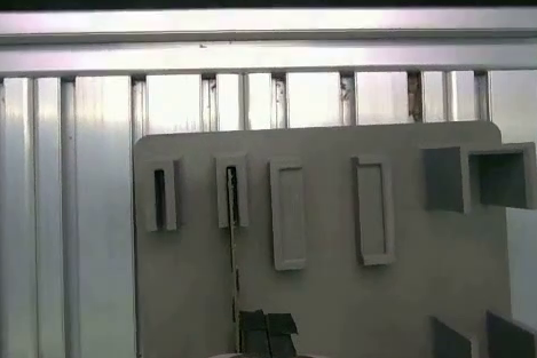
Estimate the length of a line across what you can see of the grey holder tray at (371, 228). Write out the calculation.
Actual span ≈ 20.9 cm
Edge pixels: (136, 273), (507, 262)
Apparent span = sqrt((507 - 136)^2 + (273 - 262)^2) = 371 px
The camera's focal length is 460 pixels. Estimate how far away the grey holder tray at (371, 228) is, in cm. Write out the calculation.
Distance = focal length * actual span / apparent span = 460 * 20.9 / 371 = 25.9 cm
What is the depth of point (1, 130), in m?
0.26
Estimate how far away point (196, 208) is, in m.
0.25
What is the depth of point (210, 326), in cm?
24.9
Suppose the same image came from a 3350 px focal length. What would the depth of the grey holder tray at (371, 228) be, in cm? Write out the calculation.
Distance = focal length * actual span / apparent span = 3350 * 20.9 / 371 = 188.7 cm
